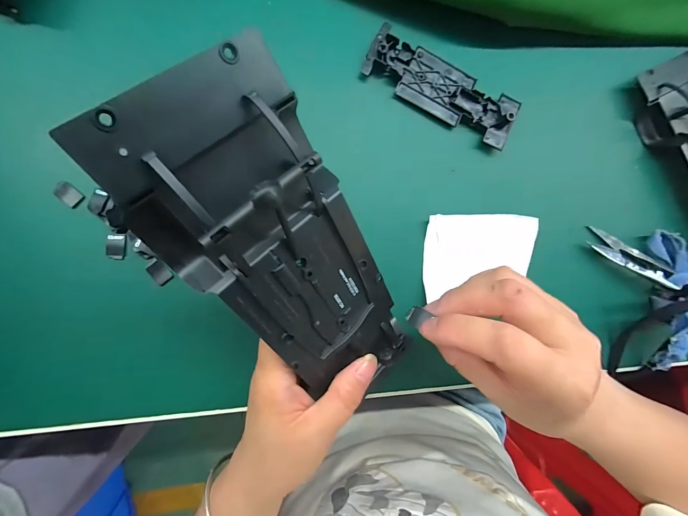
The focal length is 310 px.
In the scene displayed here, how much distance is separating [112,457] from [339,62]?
1.958 ft

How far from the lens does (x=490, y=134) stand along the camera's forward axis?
0.764 feet

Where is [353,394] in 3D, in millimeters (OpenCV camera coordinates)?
(5, 72, 162)

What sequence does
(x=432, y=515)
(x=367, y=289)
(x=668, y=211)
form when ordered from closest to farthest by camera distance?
(x=367, y=289) → (x=432, y=515) → (x=668, y=211)

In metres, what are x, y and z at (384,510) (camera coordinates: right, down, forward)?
(0.027, 0.172, 0.209)

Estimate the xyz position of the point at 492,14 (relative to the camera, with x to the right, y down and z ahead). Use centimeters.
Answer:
(10.9, -18.0, 22.7)

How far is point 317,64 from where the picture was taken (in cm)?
23.8

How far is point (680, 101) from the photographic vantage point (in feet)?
0.79

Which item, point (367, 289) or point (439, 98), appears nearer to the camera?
point (367, 289)

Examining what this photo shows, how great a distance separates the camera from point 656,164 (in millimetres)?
254

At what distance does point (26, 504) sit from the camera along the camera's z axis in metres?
0.32

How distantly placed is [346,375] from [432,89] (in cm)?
21.0

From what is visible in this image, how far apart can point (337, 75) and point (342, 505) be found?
321mm

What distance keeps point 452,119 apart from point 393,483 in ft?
0.93

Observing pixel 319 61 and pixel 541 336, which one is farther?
pixel 319 61

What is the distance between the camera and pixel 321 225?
137 mm

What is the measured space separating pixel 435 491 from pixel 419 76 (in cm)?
30.5

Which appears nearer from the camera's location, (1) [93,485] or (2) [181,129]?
(2) [181,129]

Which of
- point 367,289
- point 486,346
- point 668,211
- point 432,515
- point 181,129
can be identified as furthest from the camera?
point 668,211

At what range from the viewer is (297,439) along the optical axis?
15.8 centimetres

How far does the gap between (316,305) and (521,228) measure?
17.6 cm

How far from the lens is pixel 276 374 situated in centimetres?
15.3

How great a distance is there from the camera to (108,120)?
3.48 inches
